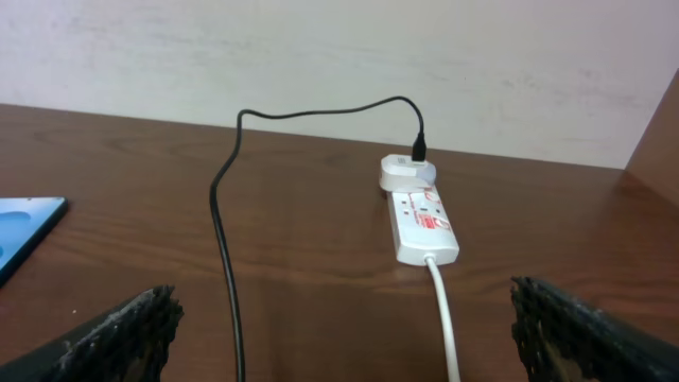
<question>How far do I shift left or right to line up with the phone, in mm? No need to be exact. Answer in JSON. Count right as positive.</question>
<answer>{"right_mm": -310}</answer>
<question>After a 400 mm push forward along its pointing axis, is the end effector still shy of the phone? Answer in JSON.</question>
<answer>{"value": false}</answer>
